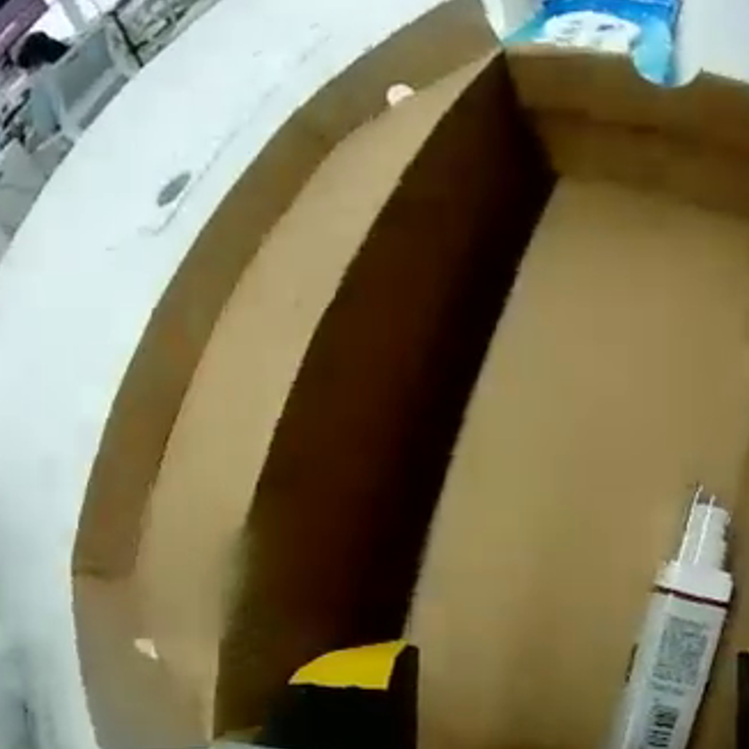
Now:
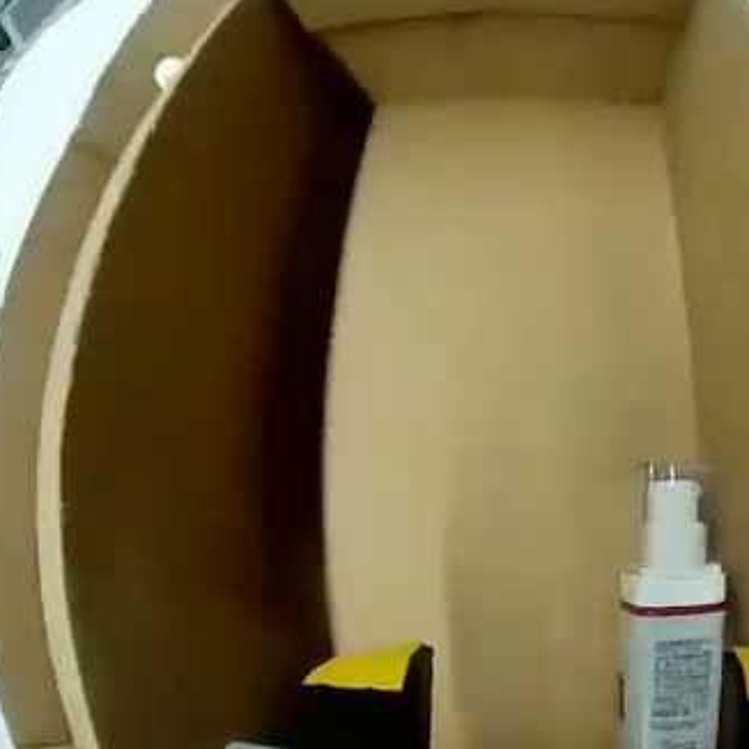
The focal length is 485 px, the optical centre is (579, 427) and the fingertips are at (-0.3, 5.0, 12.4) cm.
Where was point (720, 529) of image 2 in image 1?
[738, 554]
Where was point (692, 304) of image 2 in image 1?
out of view
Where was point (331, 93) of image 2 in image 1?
[527, 159]
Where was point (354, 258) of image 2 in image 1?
[518, 294]
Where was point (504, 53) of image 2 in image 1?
[665, 161]
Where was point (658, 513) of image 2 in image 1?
[695, 526]
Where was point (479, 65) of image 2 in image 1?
[644, 165]
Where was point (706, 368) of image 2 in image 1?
out of view
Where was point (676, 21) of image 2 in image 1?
out of view
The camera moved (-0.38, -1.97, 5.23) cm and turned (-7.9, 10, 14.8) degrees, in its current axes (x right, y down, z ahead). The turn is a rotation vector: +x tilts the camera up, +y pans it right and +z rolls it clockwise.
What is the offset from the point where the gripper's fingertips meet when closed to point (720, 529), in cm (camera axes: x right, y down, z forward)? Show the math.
In image 1: (738, 554)
Lens distortion: small
Without the rotation = (738, 554) rotated by (7.9, -10, -14.8) degrees = (664, 450)
Shift in y = 450 − 529 = -79 px
Pixels from centre = 450 − 427 = 23 px
Depth = (focal length × move down − pixels from centre × move ahead) / shift = (485 × (-1.97) − 23 × 5.23) / (-79) = (-955.45 − 120.29) / (-79) = -1075.74 / (-79) = 13.6 cm
Right of the camera ≈ 4.2 cm
Down from the camera ≈ 3.0 cm
Offset = (right, down, depth) − fingertips = (4.2, 3.0, 13.6) − (-0.3, 5.0, 12.4) = (4.5, -2.0, 1.2) cm
Between the fingers? no
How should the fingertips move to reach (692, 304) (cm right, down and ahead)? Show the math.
In image 1: out of view, so can't triangulate
Depth ≈ 15.6 cm
Right of the camera ≈ 3.8 cm
Down from the camera ≈ -4.1 cm
Offset = (right, down, depth) − fingertips = (3.8, -4.1, 15.6) − (-0.3, 5.0, 12.4) = (4.1, -9.1, 3.2) cm
Between the fingers? no
